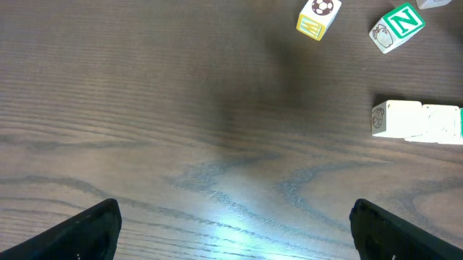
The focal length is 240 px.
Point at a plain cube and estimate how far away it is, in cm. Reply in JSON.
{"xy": [396, 115], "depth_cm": 20.8}
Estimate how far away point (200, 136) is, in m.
0.257
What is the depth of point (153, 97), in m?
0.270
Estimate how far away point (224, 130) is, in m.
0.255
